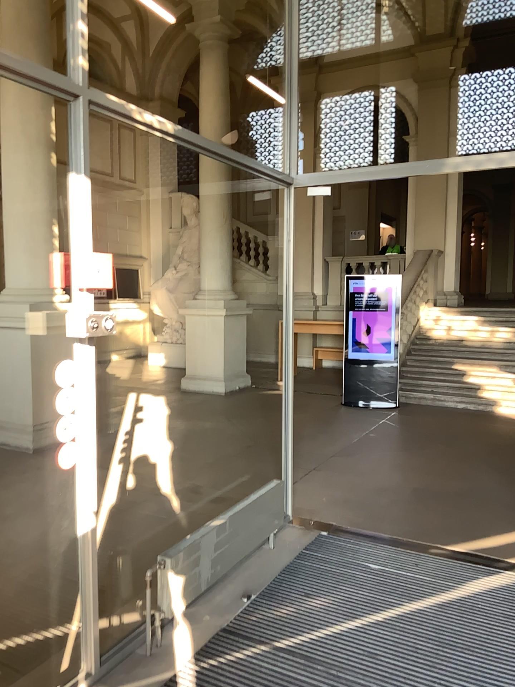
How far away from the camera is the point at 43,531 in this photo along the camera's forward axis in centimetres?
369

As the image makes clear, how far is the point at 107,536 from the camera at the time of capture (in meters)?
3.58

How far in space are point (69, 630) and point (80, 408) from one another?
3.43 feet

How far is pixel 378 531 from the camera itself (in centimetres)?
376

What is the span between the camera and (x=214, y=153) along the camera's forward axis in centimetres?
289

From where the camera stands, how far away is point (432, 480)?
477cm

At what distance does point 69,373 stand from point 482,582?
2.46m

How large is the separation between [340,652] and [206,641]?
0.60 m

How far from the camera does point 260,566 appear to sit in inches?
127

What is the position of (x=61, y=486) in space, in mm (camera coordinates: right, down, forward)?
(-1535, 1180, 4496)

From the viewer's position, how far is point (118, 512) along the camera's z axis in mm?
3906

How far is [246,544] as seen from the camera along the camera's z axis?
321 centimetres

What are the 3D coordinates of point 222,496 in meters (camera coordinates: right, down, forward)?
(-0.26, 1.25, 4.43)

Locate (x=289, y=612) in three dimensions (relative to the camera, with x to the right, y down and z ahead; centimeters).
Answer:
(16, 136, 281)

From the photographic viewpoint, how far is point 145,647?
2520 mm

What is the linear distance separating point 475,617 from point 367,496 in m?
1.64
